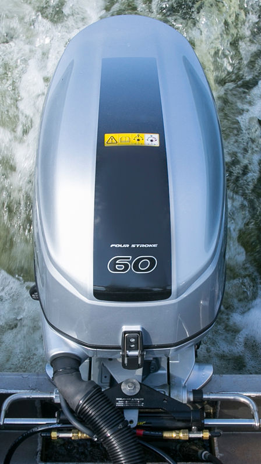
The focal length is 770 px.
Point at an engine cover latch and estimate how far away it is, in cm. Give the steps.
Location: (132, 350)
Edge pixels: (132, 332), (132, 369)
Apparent size = 369 − 332 = 37 px
Actual size ≈ 7.4 cm
Distance = focal length × actual size ÷ apparent size = 770 × 7.4 ÷ 37 = 154.0 cm
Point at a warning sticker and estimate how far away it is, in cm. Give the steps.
Location: (131, 140)
Edge pixels: (104, 140), (159, 140)
Apparent size = 159 − 104 = 55 px
Actual size ≈ 11.3 cm
Distance = focal length × actual size ÷ apparent size = 770 × 11.3 ÷ 55 = 158.2 cm
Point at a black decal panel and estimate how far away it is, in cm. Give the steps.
Location: (131, 187)
Edge pixels: (130, 58), (133, 301)
Apparent size = √((133 − 130)² + (301 − 58)²) = 243 px
Actual size ≈ 48.4 cm
Distance = focal length × actual size ÷ apparent size = 770 × 48.4 ÷ 243 = 153.4 cm
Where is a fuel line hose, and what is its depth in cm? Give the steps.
Location: (96, 411)
Edge pixels: (54, 358), (138, 463)
Apparent size = √((138 − 54)² + (463 − 358)²) = 134 px
Actual size ≈ 25.7 cm
Distance = focal length × actual size ÷ apparent size = 770 × 25.7 ÷ 134 = 147.7 cm
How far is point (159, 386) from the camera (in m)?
1.649
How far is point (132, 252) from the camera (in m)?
1.501
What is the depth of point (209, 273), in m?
1.540
